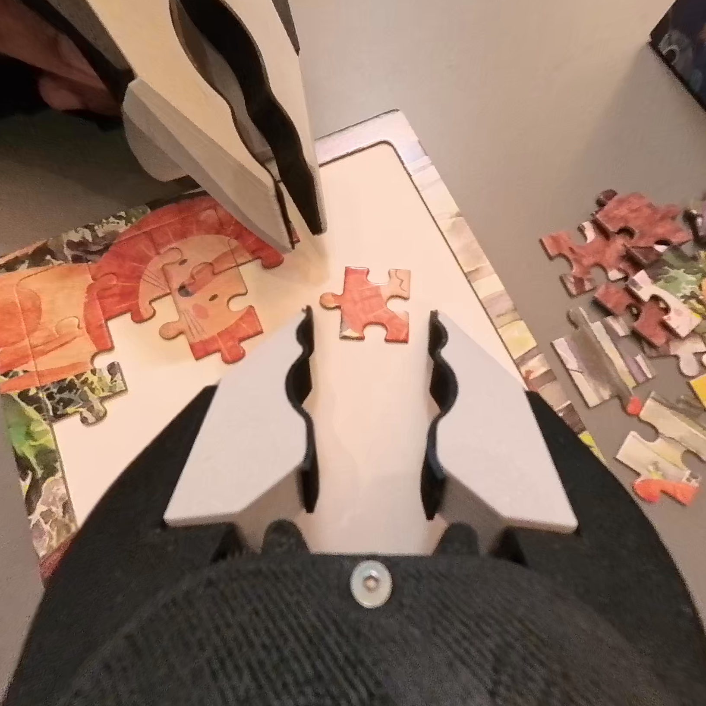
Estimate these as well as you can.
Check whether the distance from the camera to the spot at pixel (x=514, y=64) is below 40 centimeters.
Yes
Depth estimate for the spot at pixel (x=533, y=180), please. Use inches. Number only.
6
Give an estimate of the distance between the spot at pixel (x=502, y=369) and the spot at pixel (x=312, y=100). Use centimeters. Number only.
17
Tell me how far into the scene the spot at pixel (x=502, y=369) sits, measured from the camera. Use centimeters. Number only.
10
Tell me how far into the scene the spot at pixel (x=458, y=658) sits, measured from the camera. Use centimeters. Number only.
4
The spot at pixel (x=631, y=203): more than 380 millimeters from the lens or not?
No
